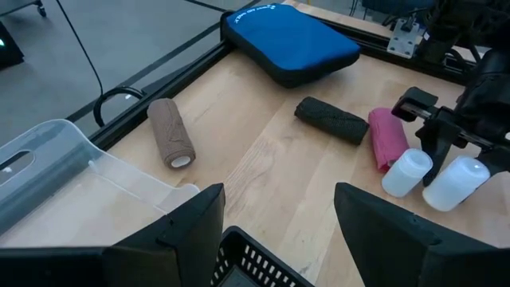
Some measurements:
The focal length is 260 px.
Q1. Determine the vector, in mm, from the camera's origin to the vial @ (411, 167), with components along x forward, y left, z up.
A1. (286, -172, -23)

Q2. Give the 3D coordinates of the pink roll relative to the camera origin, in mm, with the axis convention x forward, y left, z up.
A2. (340, -177, 2)

